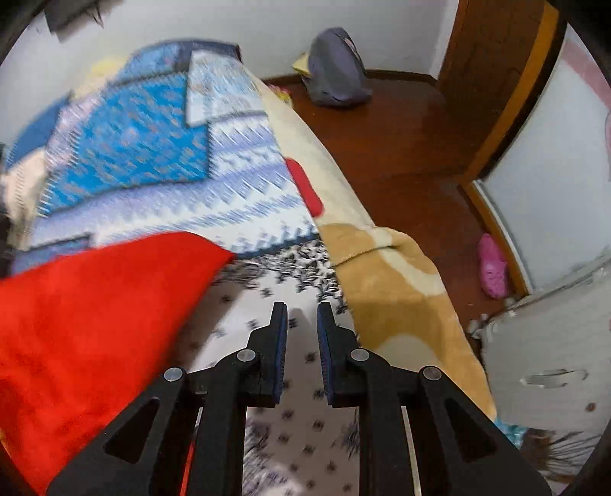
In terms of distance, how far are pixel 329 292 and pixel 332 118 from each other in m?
1.083

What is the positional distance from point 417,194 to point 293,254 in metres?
0.822

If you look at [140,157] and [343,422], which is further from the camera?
[140,157]

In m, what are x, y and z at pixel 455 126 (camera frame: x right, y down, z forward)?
(0.960, -0.768, 1.044)

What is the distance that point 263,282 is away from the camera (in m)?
0.168

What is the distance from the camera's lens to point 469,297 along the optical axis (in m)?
0.648

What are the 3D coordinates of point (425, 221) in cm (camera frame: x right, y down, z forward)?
(46.8, -11.4, 76.9)

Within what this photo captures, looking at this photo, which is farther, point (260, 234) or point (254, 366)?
point (260, 234)

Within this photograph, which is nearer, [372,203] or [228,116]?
[228,116]

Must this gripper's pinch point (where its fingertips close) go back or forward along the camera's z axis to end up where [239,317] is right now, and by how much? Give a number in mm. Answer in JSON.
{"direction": "forward", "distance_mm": 23}

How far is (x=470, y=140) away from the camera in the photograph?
39.24 inches

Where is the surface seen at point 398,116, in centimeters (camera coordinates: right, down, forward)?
(53.8, -73.5, 103.4)

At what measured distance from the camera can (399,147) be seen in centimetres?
92.9

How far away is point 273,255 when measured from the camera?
0.593 ft

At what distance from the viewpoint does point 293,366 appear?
138mm

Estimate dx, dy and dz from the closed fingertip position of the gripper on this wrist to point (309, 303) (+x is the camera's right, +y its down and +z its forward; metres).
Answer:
(0.007, -0.001, 0.031)

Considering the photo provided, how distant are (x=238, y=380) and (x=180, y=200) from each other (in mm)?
218

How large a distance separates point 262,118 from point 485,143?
770 mm

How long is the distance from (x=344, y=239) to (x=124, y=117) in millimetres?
402

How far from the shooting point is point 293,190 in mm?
233

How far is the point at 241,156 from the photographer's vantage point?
10.61 inches

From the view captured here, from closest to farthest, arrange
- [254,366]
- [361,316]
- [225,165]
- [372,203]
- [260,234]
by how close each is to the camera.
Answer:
[254,366], [361,316], [260,234], [225,165], [372,203]

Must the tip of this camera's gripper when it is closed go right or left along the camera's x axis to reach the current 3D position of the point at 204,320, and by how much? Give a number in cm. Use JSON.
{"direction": "left", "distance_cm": 6.5}

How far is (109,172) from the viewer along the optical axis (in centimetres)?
22.9

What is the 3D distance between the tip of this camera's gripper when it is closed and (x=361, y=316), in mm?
52

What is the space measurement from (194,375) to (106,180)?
29.5 cm

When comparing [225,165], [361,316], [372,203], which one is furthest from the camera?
[372,203]
